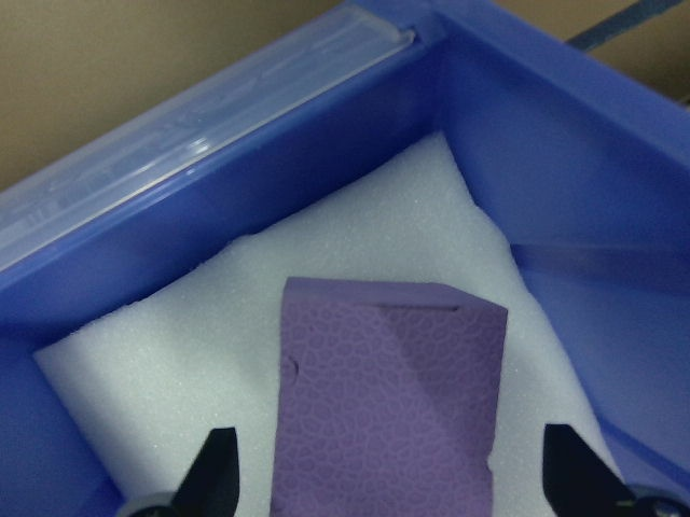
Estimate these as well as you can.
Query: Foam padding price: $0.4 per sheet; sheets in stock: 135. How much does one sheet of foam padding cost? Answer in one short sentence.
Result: One sheet of foam padding costs $0.4.
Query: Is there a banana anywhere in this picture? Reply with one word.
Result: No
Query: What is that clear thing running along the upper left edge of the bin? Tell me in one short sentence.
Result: It is a strip of clear plastic along the rim of the bin.
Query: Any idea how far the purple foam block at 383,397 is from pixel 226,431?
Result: 1.7 inches
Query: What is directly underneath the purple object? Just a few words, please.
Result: A sheet of white foam
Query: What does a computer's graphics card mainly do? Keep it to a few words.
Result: Renders images for display
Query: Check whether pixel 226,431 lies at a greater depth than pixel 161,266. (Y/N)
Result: N
